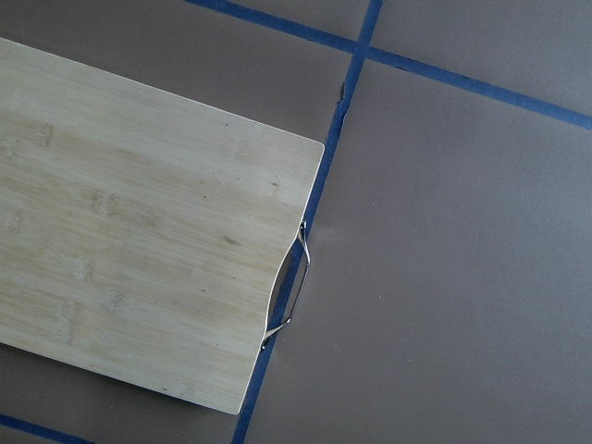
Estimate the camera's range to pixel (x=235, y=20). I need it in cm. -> 35.8
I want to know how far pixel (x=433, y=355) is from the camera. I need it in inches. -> 15.0
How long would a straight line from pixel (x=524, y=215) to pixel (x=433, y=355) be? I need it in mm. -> 146
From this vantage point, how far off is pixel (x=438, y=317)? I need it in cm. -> 37.8
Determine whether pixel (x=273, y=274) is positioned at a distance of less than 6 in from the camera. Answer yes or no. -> No.
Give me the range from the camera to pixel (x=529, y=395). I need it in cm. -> 38.4
